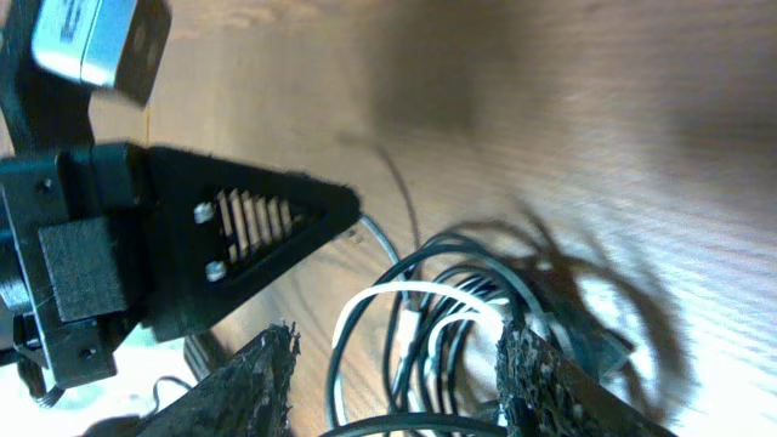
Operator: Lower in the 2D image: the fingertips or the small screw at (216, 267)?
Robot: the fingertips
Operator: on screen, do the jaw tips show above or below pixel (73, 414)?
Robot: above
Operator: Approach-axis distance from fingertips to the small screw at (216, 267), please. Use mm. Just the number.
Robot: 44
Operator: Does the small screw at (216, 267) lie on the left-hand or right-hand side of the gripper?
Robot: left
